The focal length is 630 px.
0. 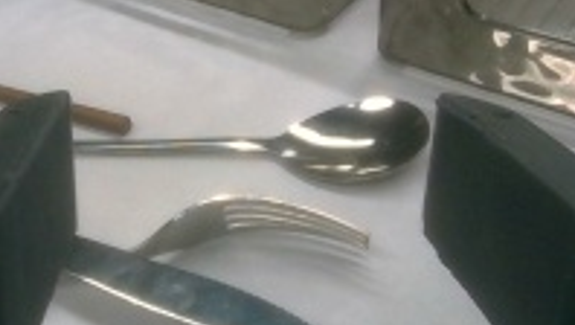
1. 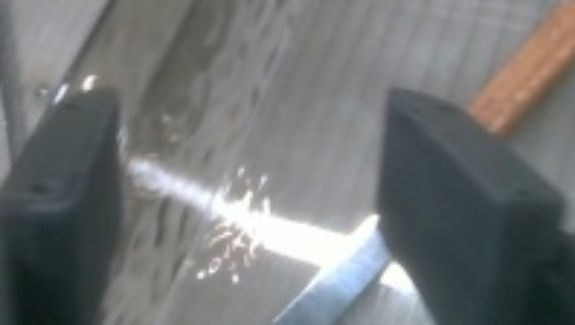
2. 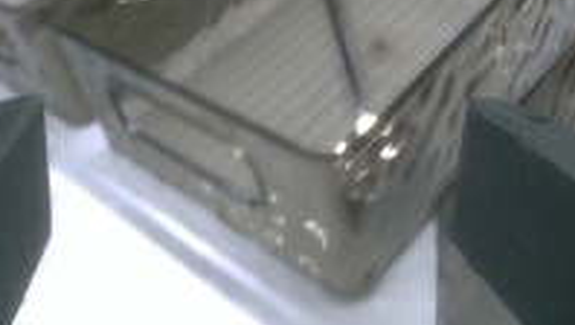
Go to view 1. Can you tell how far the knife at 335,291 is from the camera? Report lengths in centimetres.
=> I'd estimate 22.4cm.
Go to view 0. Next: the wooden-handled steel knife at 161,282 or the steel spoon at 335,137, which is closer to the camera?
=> The wooden-handled steel knife is nearer.
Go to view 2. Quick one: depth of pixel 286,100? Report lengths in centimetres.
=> Estimated at 31.3cm.
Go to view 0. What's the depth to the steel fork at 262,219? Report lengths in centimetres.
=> 19.2cm or so.
